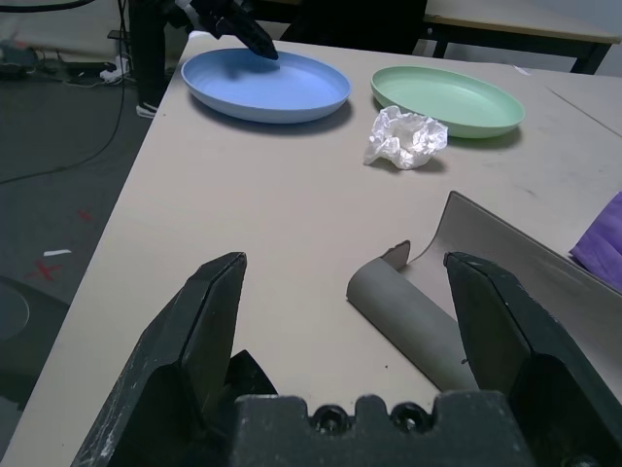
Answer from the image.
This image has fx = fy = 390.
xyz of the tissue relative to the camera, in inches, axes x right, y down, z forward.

3.7, -3.7, 14.6

